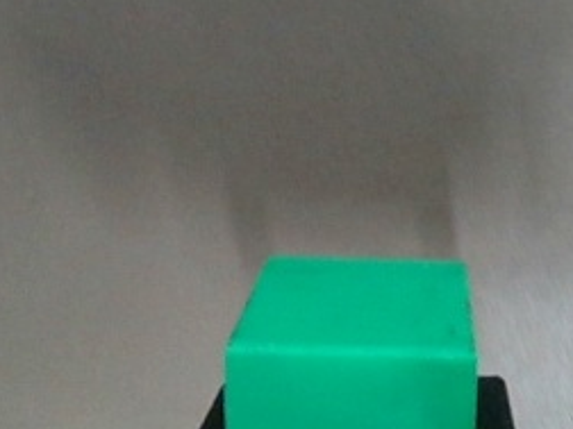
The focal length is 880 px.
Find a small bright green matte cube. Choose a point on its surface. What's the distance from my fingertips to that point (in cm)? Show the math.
Where the fingertips would meet: pixel (361, 425), depth ≈ 16.4 cm
Small bright green matte cube: pixel (351, 352), depth ≈ 11.6 cm
Forward = object depth - fingertip depth = 11.6 - 16.4 = -4.8 cm
Right of the fingertips ≈ 0.2 cm
Down from the fingertips ≈ -2.7 cm
Distance = √(forward² + right² + down²) = √((-4.8)² + 0.2² + (-2.7)²) = 5.5 cm
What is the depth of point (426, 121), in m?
0.202
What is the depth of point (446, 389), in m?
0.116
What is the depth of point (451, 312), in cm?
13.1
